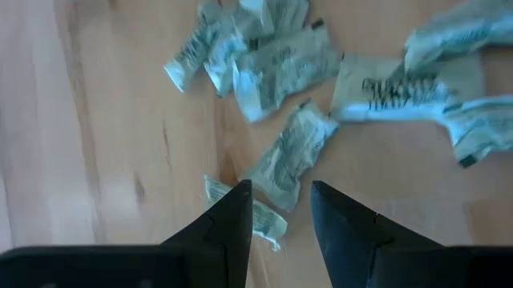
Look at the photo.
According to the wrist camera, the small pale packet near (478, 120) sits relative to the claw's center line at 31 millimeters up.
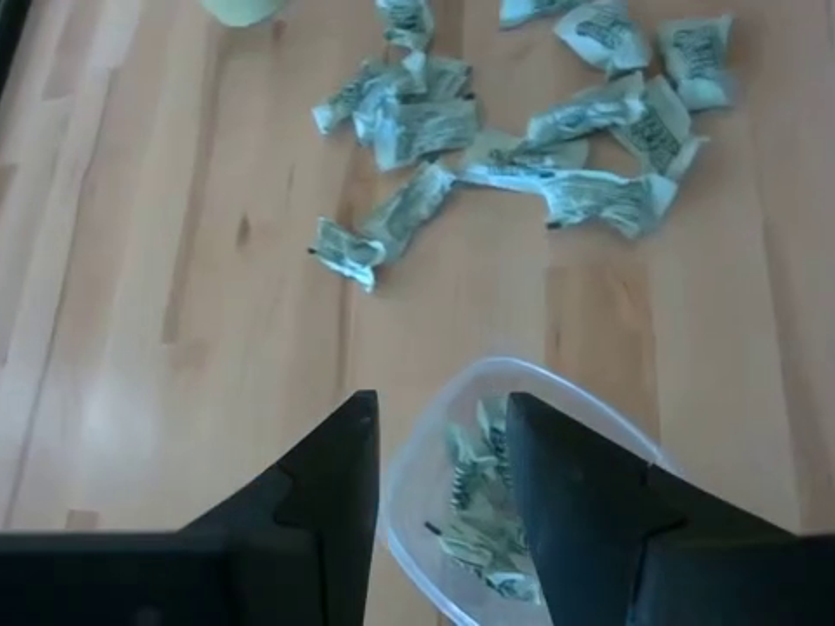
According to the wrist camera, the small pale packet near (691, 37) sits relative to the claw's center line at 89 millimeters up.
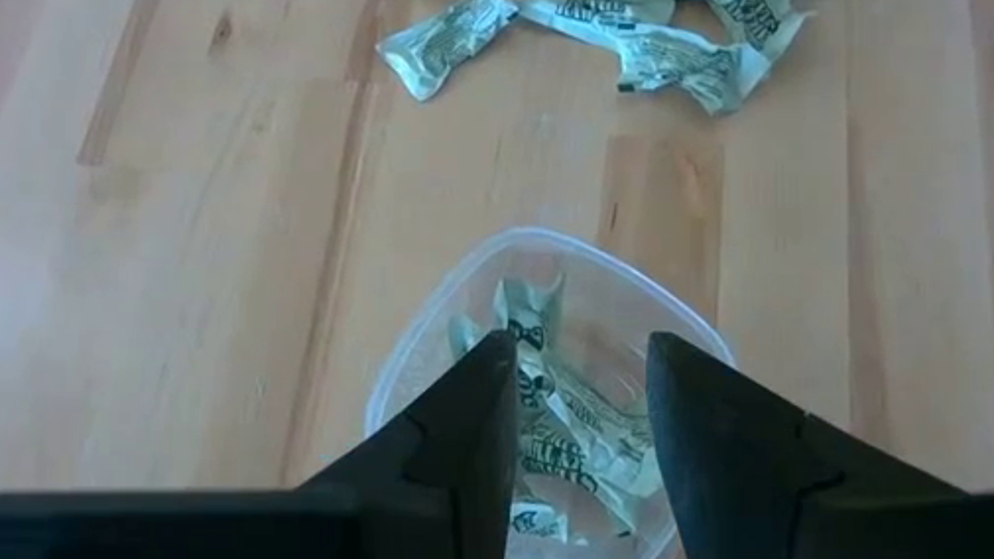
According to the wrist camera, the green-and-white Stevia packet near (670, 56) sits relative to the claw's center line at 42 millimeters up.
